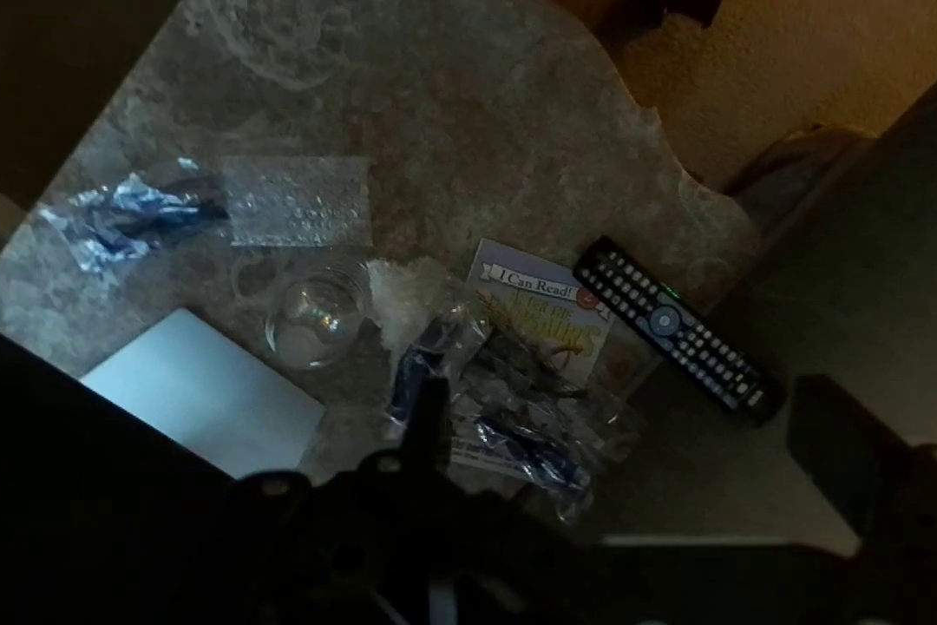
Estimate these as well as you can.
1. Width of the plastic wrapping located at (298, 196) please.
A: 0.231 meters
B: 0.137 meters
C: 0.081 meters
C
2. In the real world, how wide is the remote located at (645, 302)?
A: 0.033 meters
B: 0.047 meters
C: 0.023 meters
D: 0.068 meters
B
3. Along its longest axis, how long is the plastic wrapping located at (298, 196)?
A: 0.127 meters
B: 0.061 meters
A
